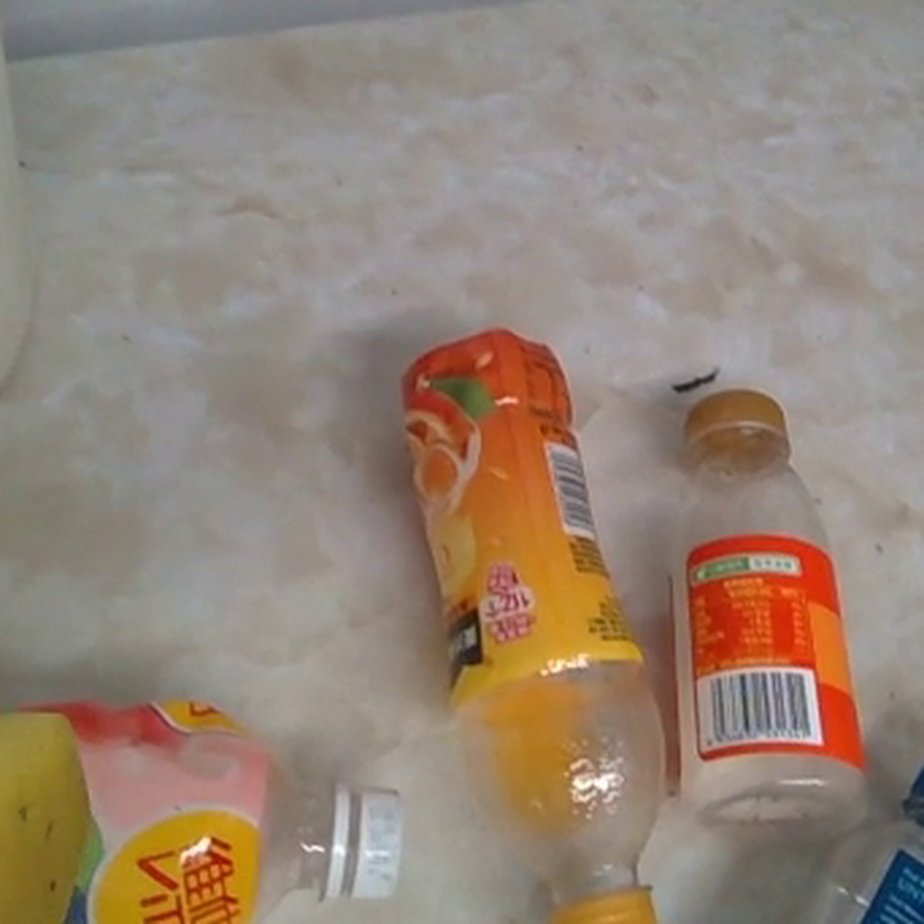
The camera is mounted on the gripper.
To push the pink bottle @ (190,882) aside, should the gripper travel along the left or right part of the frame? left
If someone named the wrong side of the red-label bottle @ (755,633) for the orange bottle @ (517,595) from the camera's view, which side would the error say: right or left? right
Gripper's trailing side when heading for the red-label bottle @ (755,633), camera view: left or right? left
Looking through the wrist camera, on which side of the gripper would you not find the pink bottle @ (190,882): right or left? right
